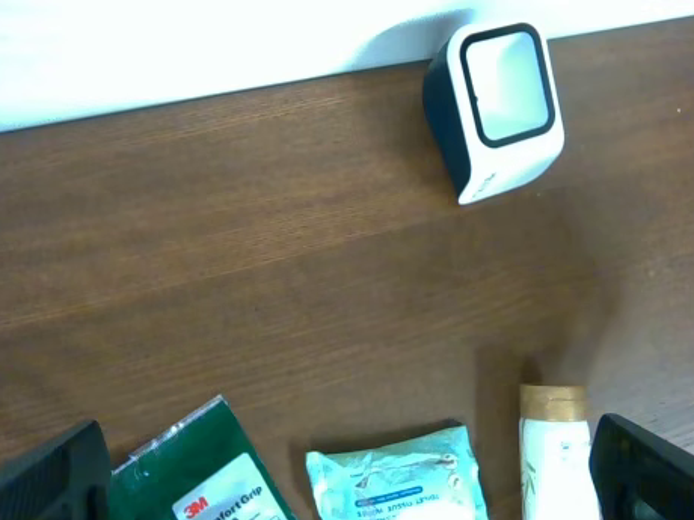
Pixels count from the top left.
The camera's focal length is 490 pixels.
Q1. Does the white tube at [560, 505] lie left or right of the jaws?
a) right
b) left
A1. a)

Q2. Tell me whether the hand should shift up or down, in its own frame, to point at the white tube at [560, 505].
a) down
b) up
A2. a)

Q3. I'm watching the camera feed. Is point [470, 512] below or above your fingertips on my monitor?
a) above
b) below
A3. b)

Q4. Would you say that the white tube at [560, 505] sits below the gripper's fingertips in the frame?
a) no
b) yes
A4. b)

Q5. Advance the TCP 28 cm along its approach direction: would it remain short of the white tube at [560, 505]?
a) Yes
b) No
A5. b)

